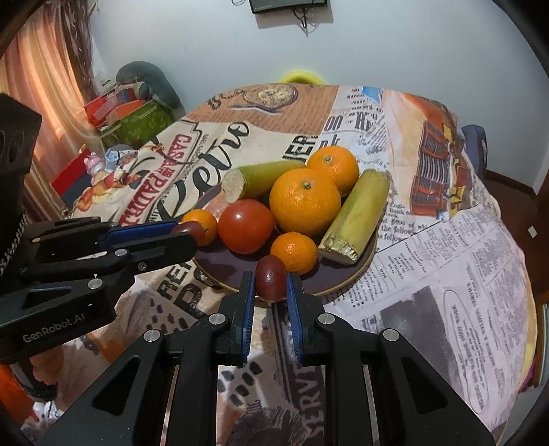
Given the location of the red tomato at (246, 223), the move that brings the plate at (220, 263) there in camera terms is 25 mm to the right, 35 mm up and 9 mm back.
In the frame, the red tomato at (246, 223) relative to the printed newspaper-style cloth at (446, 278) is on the left.
